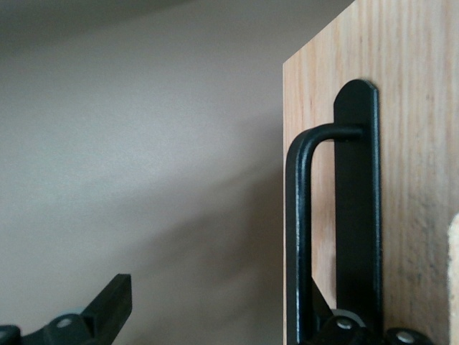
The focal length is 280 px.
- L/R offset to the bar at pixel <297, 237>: Right 3.8 centimeters.
